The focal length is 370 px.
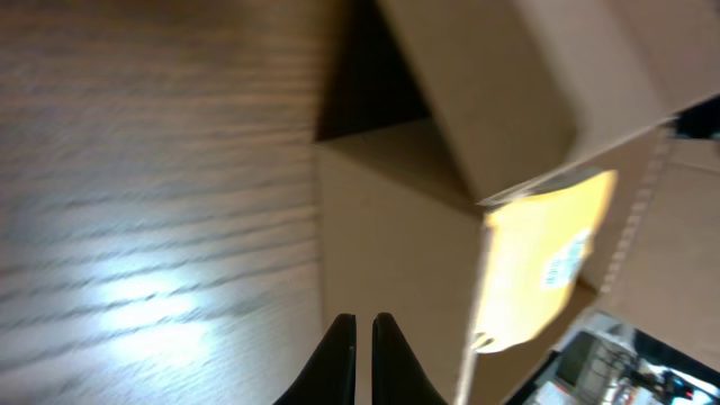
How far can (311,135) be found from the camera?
0.18m

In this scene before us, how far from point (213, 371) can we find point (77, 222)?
0.347ft

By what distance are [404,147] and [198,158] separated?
0.285ft

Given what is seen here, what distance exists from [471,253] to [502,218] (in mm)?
16

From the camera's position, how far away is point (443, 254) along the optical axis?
5.32 inches

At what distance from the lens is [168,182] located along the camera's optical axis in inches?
5.69

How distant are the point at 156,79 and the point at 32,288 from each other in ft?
0.28

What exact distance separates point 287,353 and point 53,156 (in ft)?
0.53

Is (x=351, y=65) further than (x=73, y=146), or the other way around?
(x=351, y=65)

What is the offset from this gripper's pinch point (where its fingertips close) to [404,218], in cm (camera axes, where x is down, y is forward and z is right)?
(-2.7, 5.1, 1.8)

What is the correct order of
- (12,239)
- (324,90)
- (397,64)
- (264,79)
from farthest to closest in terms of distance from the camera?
(397,64)
(324,90)
(264,79)
(12,239)

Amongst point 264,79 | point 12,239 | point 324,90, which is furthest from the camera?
point 324,90

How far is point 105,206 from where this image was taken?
0.436 feet

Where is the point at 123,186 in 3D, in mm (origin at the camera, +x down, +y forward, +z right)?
(-6, 134, -89)

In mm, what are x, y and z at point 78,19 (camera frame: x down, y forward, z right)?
(-56, 110, -87)

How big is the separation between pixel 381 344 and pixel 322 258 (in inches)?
5.27

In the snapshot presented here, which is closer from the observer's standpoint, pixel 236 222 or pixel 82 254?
pixel 82 254

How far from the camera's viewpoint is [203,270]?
167mm

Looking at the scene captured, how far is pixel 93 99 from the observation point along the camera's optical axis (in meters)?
0.12

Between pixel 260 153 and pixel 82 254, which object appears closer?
pixel 82 254

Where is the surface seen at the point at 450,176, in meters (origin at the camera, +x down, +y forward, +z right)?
(-0.010, 0.135, 0.032)

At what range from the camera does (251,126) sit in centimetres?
15.8

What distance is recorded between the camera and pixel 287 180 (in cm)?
17.9

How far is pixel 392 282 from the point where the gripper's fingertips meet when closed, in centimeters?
7.2

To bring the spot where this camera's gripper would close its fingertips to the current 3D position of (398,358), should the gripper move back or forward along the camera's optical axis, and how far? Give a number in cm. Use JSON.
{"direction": "back", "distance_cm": 2.6}

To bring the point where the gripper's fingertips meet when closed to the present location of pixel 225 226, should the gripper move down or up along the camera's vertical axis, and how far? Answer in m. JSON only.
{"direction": "up", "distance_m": 0.023}

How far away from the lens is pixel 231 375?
20.0 centimetres
